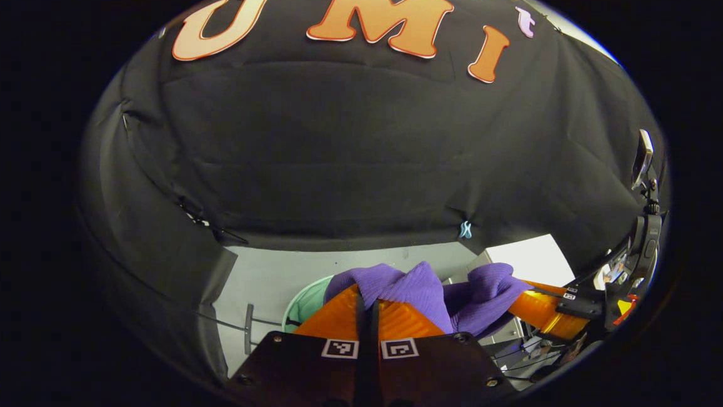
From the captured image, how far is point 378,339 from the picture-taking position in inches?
3.24

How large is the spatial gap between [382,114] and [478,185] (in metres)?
0.561

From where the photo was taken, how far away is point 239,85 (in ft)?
1.299

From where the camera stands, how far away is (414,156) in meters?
0.644

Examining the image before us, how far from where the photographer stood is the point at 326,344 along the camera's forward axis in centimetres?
7.4

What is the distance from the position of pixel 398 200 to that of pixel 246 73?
767 mm

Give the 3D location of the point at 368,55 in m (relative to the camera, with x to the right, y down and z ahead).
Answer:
(0.013, -0.423, 0.373)

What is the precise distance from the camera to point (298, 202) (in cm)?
79.5

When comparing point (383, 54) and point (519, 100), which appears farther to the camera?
point (519, 100)

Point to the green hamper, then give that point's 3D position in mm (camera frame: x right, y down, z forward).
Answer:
(306, 302), at (-150, 303, 460)

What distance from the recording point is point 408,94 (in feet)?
1.548

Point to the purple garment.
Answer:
(422,290)

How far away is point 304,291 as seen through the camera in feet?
1.453

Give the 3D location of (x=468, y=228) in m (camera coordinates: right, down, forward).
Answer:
(0.659, 0.180, 1.093)

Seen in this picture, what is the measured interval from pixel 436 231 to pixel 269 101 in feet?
3.463

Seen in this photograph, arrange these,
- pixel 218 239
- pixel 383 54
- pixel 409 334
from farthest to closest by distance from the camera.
pixel 218 239 → pixel 383 54 → pixel 409 334

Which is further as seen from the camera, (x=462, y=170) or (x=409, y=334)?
(x=462, y=170)

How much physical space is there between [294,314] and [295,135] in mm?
571

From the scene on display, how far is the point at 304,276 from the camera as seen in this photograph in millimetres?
936
